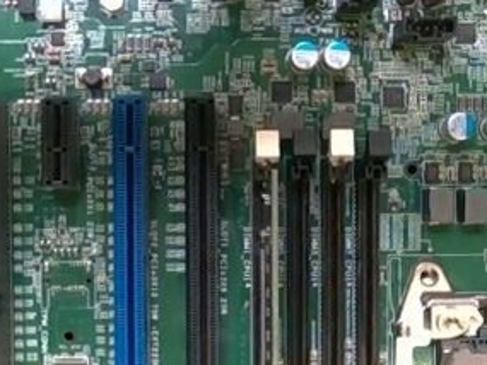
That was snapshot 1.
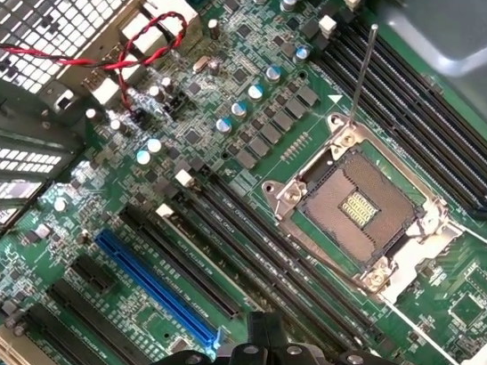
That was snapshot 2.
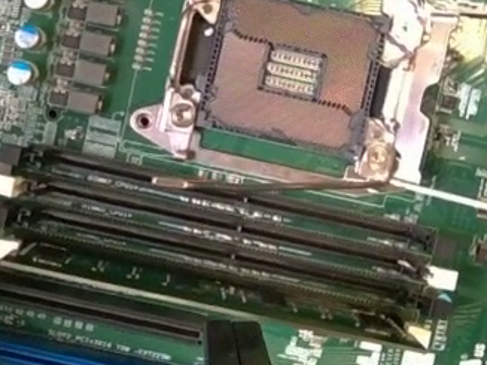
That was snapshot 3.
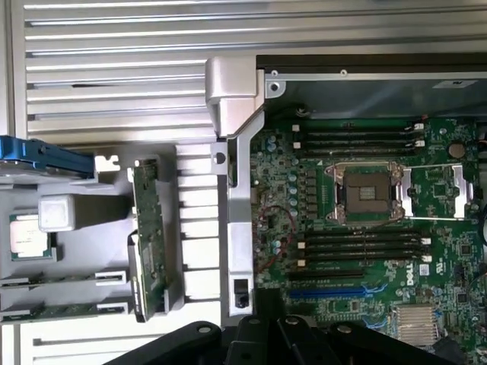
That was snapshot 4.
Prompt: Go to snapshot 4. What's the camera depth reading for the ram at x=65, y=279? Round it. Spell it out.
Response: thirty-five centimetres

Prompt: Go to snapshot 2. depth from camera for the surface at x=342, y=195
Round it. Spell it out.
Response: twenty-one centimetres

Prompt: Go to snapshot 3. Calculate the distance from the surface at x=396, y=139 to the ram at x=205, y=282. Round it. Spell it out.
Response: eight centimetres

